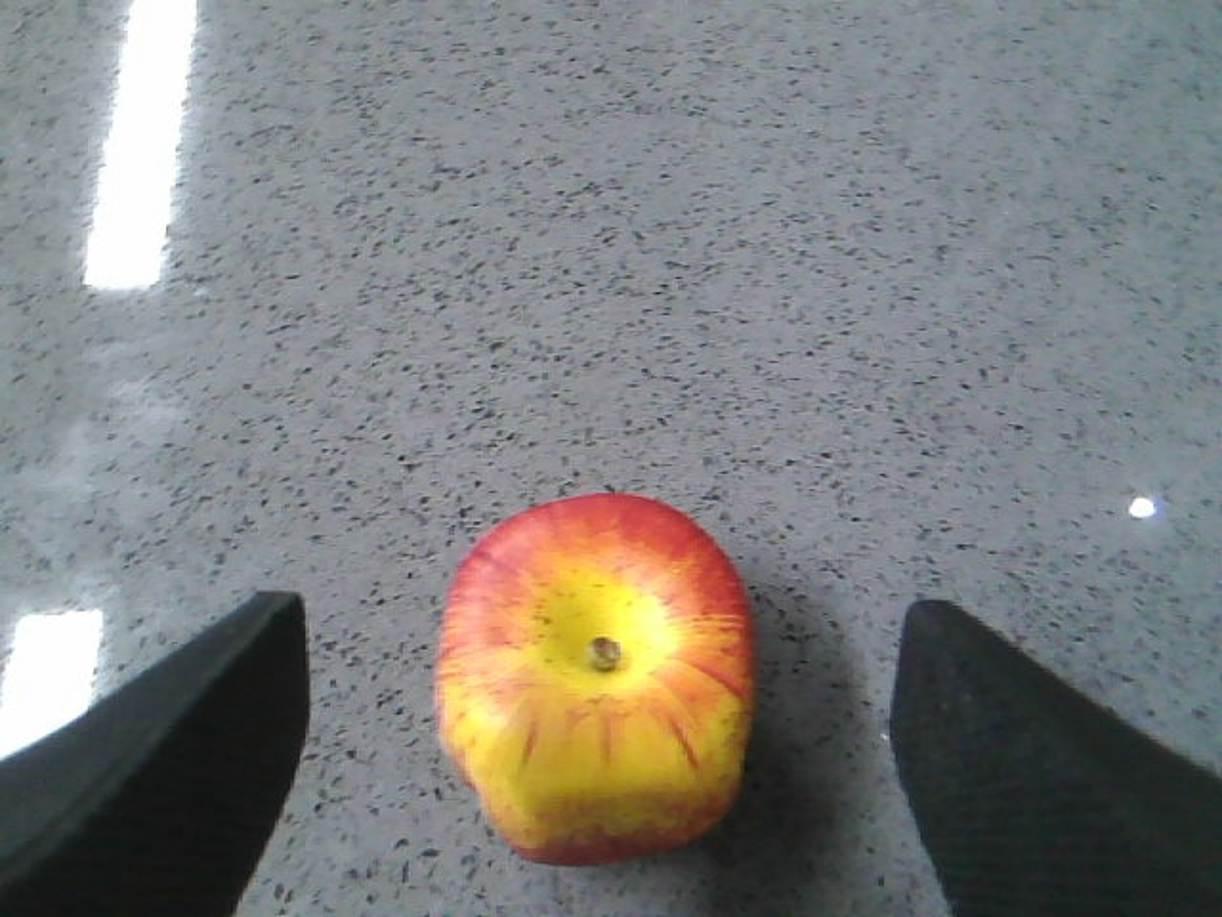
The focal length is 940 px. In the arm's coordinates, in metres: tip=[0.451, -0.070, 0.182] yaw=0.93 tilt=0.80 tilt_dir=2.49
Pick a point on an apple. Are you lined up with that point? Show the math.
Apple: pixel (596, 658)
Where the gripper would land if lowered vertically: (598, 721)
Offset right in the picture: about -0.001 m
Offset up in the picture: about 0.012 m
Picture right, in the arm's axes = (cos(yaw), sin(yaw)) = (cos(0.93), sin(0.93)) = (0.598, 0.802)
Picture up, in the arm's axes = (-sin(yaw), cos(yaw)) = (-0.802, 0.598)
Move = offset right * picture right + offset up * picture up = -0.001 * (0.598, 0.802) + 0.012 * (-0.802, 0.598) = (-0.010, 0.006) m
Target = tip + move = (0.451, -0.070) + (-0.010, 0.006) = (0.441, -0.064) m
Distance to move = sqrt((-0.010)^2 + 0.006^2) = 0.012 m
Lined up (within 0.02 m)? 0.012 < 0.02, so yes
